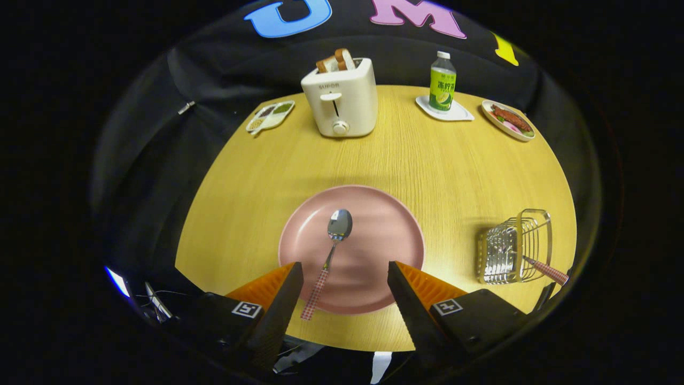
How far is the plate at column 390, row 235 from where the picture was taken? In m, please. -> ~0.229 m.
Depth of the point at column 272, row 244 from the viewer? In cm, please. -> ~25.7 cm.
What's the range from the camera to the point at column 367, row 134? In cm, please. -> ~34.9 cm.
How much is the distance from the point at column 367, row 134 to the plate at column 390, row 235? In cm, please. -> ~24.7 cm.
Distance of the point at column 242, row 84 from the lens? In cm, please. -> ~51.0 cm.
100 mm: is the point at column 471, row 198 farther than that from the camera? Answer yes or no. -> Yes.
